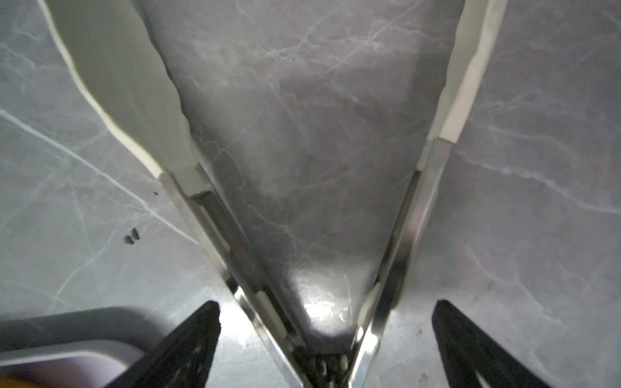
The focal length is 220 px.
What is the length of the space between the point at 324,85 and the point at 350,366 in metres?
0.128

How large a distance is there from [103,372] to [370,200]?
0.552ft

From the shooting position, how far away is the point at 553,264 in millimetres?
105

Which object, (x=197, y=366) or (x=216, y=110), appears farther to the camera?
(x=216, y=110)

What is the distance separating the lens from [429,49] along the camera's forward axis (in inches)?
3.85

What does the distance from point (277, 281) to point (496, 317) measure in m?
0.111

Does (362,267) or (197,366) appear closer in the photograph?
(197,366)

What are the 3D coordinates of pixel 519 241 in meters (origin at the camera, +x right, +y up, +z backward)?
(0.093, -0.025, -0.105)

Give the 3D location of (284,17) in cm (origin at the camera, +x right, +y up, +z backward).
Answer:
(-1.8, 7.2, -9.9)

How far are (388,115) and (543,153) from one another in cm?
7.3

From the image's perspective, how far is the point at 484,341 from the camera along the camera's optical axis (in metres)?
0.066

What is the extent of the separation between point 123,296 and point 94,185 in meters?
0.057

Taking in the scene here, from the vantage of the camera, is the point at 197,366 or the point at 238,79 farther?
the point at 238,79

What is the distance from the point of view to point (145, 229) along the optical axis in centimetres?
11.2

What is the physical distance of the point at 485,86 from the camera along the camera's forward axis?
0.098 metres

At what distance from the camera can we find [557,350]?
0.109 m

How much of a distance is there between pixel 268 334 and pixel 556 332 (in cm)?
14.1

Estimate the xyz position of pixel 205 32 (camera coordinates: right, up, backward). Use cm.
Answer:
(-5.5, 6.7, -10.1)

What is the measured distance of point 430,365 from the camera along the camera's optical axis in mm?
113

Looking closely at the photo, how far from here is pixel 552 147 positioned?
0.327 ft

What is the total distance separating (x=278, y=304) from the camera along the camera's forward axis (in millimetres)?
108
